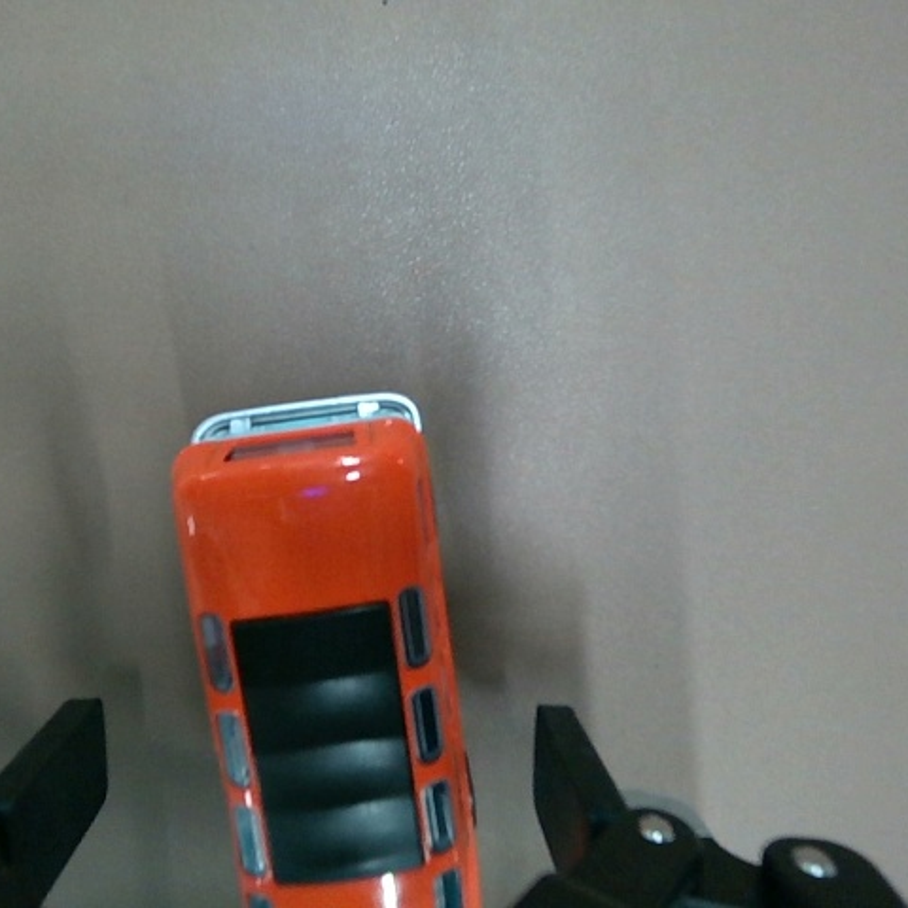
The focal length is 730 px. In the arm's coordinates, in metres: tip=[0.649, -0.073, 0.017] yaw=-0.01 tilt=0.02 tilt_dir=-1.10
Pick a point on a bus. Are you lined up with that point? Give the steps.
Bus: at (324, 661)
Going straight down, the gripper lands at: (327, 723)
Gap right in the picture ≈ 0.002 m
Gap up in the picture ≈ 0.028 m
Picture right, in the arm's axes = (cos(yaw), sin(yaw)) = (cos(-0.01), sin(-0.01)) = (1.000, -0.010)
Picture up, in the arm's axes = (-sin(yaw), cos(yaw)) = (0.010, 1.000)
Move = gap right × picture right + gap up × picture up = 0.002 × (1.000, -0.010) + 0.028 × (0.010, 1.000) = (0.002, 0.028) m
New position = tip + move = (0.649, -0.073) + (0.002, 0.028) = (0.651, -0.045) m
Length of the move = √(0.002² + 0.028²) = 0.028 m
Lined up (within 0.02 m)? 0.028 ≥ 0.02, so no
